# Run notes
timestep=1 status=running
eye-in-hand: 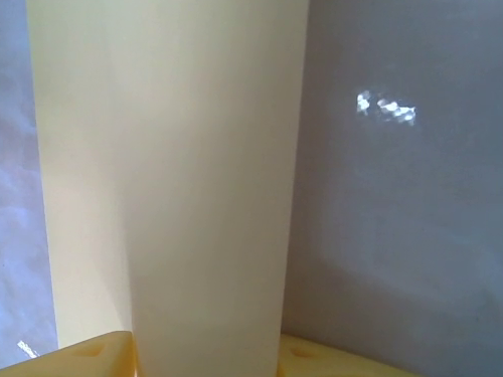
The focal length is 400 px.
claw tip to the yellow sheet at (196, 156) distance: 5 centimetres
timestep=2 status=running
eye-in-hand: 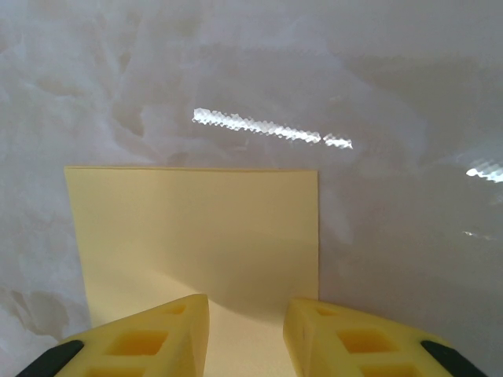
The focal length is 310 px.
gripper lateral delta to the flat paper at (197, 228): 2 centimetres left
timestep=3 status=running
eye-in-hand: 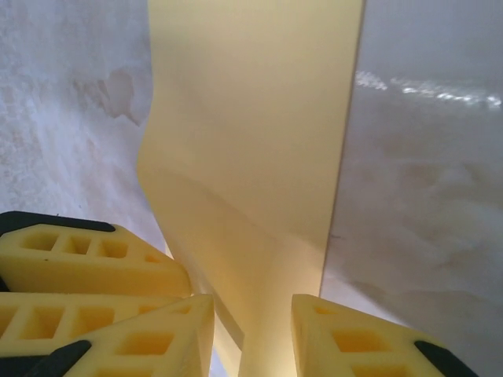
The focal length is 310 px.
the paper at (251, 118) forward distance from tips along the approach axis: 4 centimetres
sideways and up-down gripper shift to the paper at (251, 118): 0 centimetres left / 5 centimetres up
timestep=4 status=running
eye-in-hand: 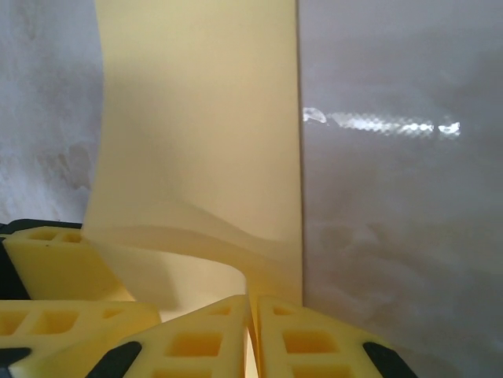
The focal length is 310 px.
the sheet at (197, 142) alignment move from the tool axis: 2 centimetres left / 4 centimetres up
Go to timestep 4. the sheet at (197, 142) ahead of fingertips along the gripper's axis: 4 centimetres
